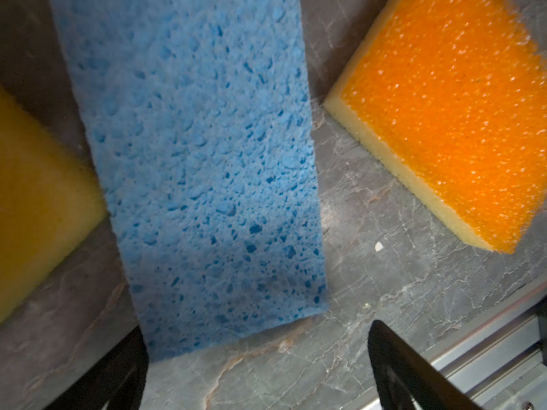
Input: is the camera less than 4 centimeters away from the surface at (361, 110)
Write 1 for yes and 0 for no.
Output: 0
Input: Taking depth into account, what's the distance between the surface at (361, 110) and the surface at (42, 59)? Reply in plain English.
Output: Approximately 11.1 centimeters.
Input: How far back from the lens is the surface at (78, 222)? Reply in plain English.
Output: Estimated at 6.4 centimeters.
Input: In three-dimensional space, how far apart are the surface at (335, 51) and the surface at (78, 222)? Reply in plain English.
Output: Just about 11.2 centimeters.
